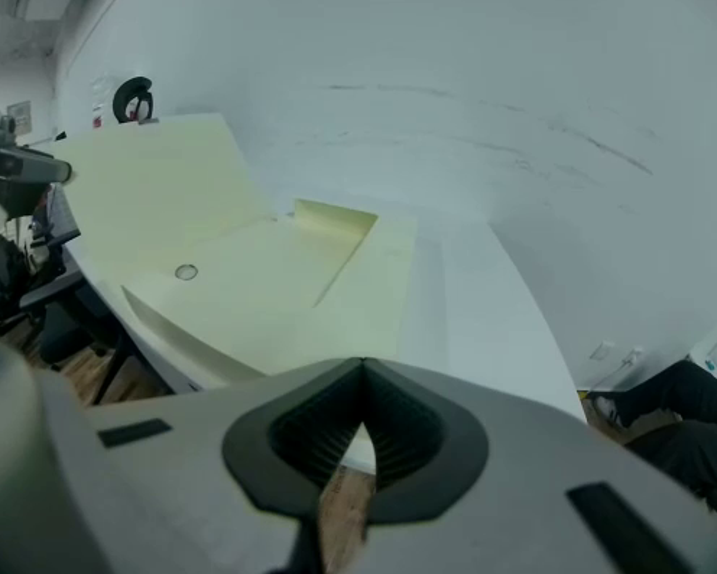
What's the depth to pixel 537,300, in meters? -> Its depth is about 0.626 m.
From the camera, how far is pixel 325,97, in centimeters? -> Somewhere near 47.9 cm.
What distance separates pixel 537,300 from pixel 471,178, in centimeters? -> Around 48.2 cm.
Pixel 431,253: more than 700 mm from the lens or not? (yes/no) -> No
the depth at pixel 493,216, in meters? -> I'd say 0.529 m.
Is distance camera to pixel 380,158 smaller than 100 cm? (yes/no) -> Yes
